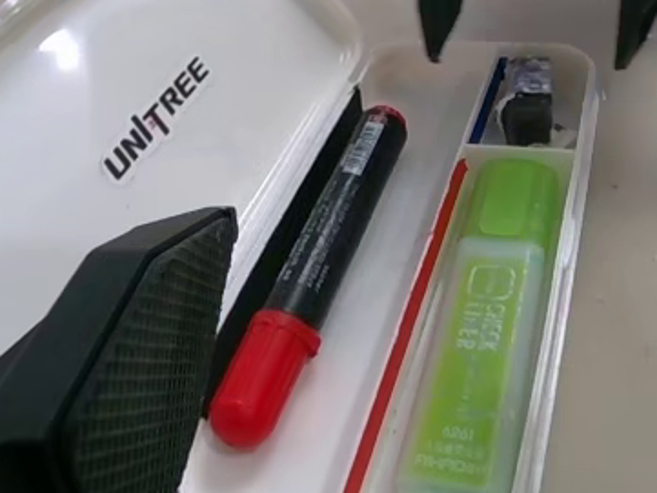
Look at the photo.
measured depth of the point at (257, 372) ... 7 in.
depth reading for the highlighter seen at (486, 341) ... 7 in.
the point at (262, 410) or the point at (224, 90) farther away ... The point at (224, 90).
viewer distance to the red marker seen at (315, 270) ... 8 in.
